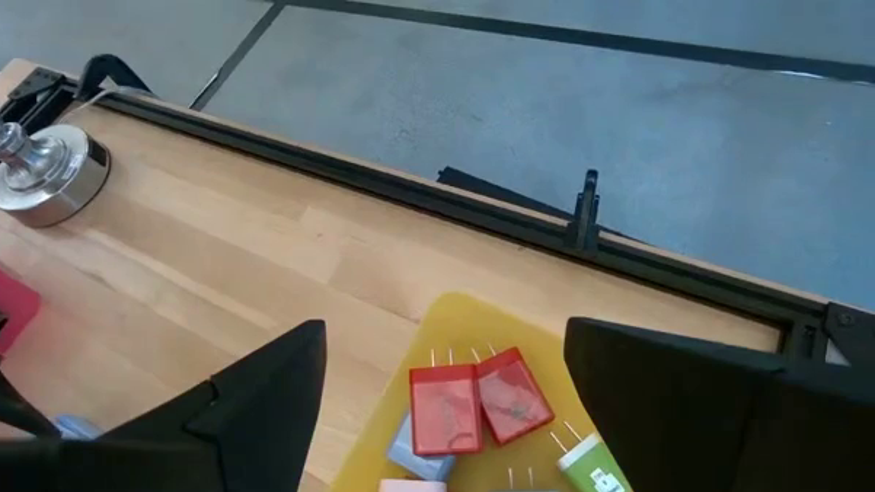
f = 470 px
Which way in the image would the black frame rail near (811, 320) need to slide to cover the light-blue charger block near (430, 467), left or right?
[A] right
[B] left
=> [B] left
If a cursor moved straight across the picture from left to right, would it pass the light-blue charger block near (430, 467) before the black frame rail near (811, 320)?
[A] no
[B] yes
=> [B] yes
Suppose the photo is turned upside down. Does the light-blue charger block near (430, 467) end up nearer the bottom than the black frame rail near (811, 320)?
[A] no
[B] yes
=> [A] no
